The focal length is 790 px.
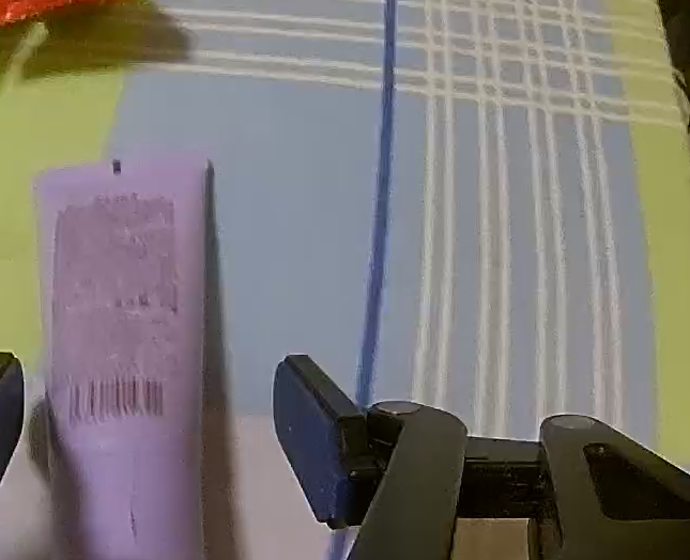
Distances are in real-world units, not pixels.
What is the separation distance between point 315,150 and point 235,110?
2.5cm

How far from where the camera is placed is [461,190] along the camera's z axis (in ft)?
0.675

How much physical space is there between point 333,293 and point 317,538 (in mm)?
58

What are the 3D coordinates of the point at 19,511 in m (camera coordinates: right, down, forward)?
(-0.067, 0.052, 0.157)

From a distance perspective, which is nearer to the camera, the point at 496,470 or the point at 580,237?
the point at 496,470

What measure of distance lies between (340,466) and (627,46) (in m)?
0.186

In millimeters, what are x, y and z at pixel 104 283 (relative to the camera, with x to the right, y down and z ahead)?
(-45, 1, 145)

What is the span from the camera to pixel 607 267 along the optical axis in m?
0.198

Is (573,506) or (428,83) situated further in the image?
(428,83)

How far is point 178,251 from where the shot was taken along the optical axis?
15.1cm

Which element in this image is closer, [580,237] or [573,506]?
[573,506]

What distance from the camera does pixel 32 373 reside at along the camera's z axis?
17.3 centimetres

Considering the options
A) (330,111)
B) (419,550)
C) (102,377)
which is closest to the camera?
(419,550)

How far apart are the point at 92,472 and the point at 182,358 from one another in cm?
2.6

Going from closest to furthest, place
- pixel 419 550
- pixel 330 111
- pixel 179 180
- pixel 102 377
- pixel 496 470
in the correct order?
pixel 419 550, pixel 496 470, pixel 102 377, pixel 179 180, pixel 330 111

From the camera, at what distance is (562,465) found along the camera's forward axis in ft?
0.289

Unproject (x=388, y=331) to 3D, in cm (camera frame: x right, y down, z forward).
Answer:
(1.0, 1.2, 18.6)

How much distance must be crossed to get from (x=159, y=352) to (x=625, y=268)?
12.1 cm

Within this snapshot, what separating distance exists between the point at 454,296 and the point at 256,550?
0.244 feet

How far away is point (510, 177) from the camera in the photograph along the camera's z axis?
208 millimetres

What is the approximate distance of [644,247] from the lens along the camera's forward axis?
0.660 feet

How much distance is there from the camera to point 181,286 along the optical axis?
148 mm

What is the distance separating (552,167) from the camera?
0.211 meters
